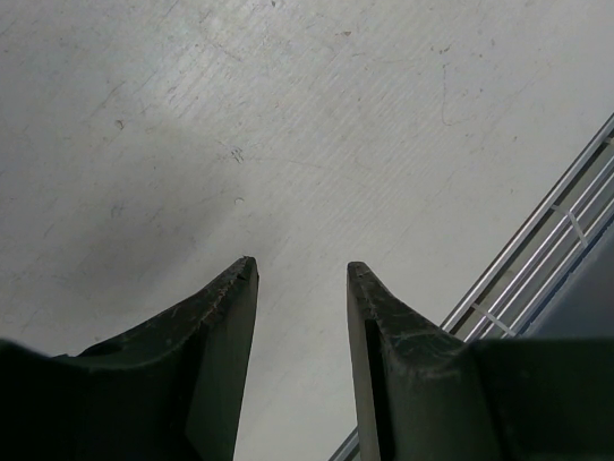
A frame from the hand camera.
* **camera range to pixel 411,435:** 59 millimetres.
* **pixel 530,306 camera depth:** 374 millimetres.
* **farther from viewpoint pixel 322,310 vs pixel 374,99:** Pixel 322,310.
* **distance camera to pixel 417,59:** 203 millimetres.
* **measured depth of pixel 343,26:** 178 millimetres.
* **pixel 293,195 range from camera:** 202 millimetres.
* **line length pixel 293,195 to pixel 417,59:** 85 millimetres.
